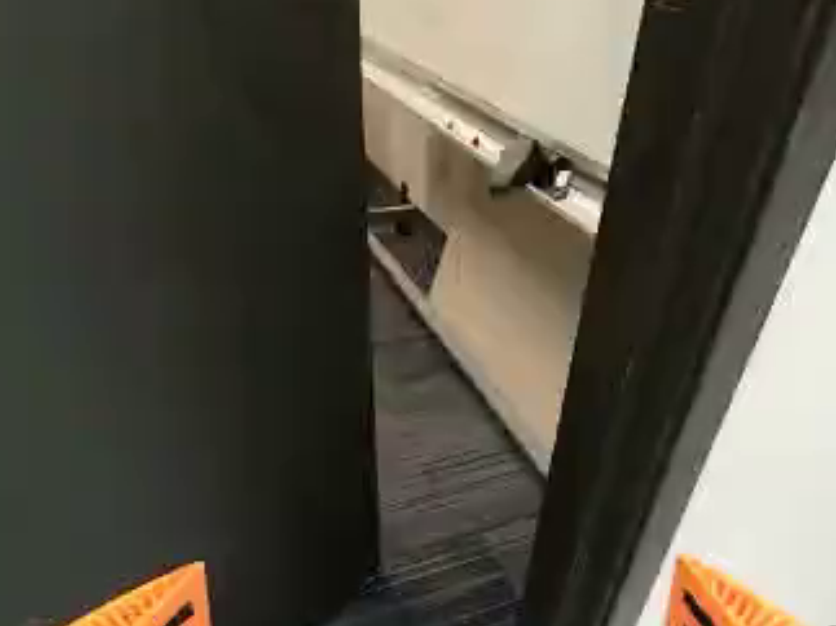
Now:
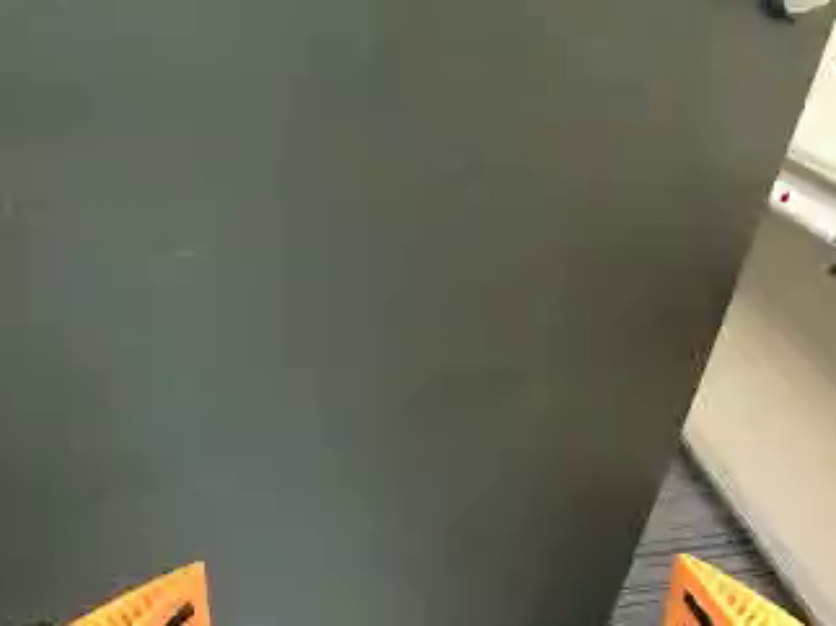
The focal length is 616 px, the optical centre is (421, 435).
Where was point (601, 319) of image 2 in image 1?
[221, 217]
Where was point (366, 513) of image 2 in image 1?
[28, 379]
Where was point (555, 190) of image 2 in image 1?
[116, 104]
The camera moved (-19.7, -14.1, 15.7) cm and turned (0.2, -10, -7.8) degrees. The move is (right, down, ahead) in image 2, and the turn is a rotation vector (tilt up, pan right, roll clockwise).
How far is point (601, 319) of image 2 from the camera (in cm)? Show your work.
Match in image 1: (221, 217)
Lens distortion: small
Corrected for the turn = (221, 217) rotated by (-0.2, 10, 7.8) degrees = (364, 210)
Parallax in x = 364 - 601 = -237 px
Pixels from centre = 364 - 421 = -57 px
Depth = (focal length * move right - pixels from centre * move ahead) / parallax = (616 * (-19.7) - (-57) * 15.7) / (-237) = (-12135.2 - (-894.9)) / (-237) = -11240.3 / (-237) = 47.4 cm
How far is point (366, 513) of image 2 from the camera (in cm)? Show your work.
Match in image 1: (28, 379)
Lens distortion: small
Corrected for the turn = (28, 379) rotated by (-0.2, 10, 7.8) degrees = (175, 345)
Parallax in x = 175 - 366 = -191 px
Pixels from centre = 175 - 421 = -246 px
Depth = (focal length * move right - pixels from centre * move ahead) / parallax = (616 * (-19.7) - (-246) * 15.7) / (-191) = (-12135.2 - (-3862.2)) / (-191) = -8273 / (-191) = 43.3 cm
